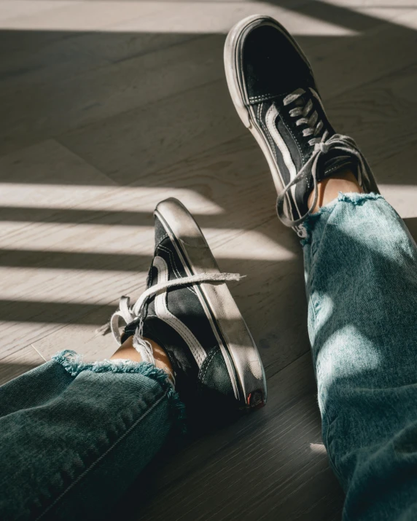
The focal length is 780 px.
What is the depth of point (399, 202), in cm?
105.4
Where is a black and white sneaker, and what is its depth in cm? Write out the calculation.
Location: (286, 115)
Edges: (244, 19), (316, 200)
Size in the image = sqrt((316 - 244)^2 + (200 - 19)^2) = 195 px
Physical size: about 26.8 cm
Depth = focal length * physical size / size in the image = 780 * 26.8 / 195 = 107.2 cm
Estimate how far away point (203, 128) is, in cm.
119.4
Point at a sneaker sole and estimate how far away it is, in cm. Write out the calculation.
Location: (217, 304)
Edges: (169, 198), (262, 405)
Size in the image = sqrt((262 - 169)^2 + (405 - 198)^2) = 227 px
Physical size: about 25.3 cm
Depth = focal length * physical size / size in the image = 780 * 25.3 / 227 = 86.9 cm
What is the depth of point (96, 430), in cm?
70.4
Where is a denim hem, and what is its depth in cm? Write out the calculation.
Location: (126, 366)
Edges: (56, 353), (184, 406)
Size in the image = sqrt((184 - 56)^2 + (406 - 353)^2) = 139 px
Physical size: about 13.7 cm
Depth = focal length * physical size / size in the image = 780 * 13.7 / 139 = 76.9 cm
